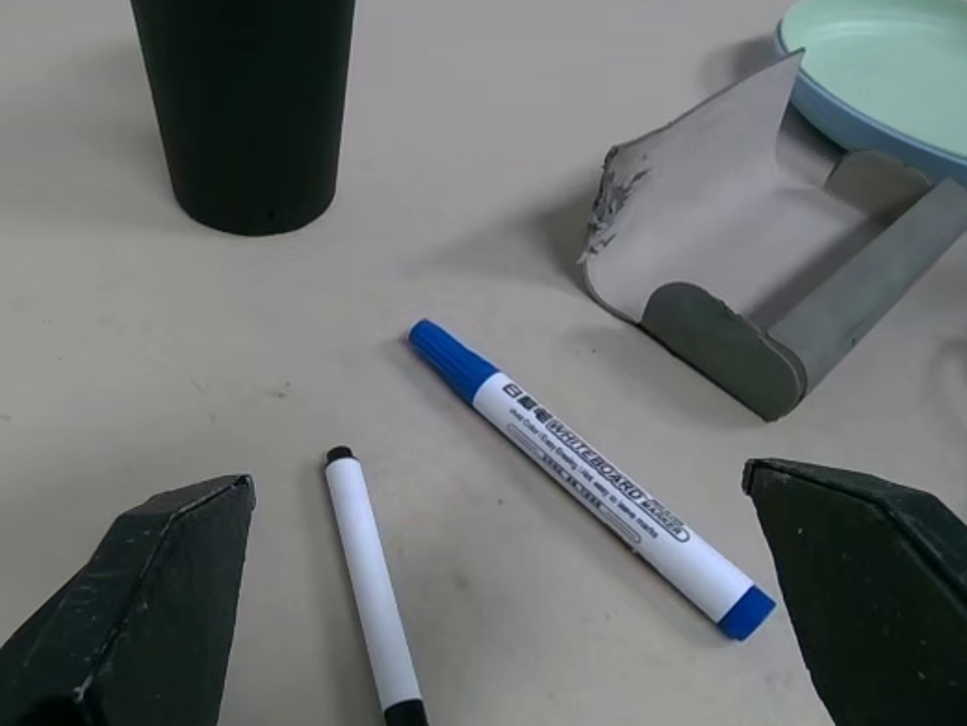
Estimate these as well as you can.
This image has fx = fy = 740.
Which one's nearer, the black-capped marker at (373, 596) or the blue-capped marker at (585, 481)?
The black-capped marker.
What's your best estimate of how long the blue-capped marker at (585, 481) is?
11.1 centimeters.
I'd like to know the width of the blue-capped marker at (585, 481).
1.2 centimeters.
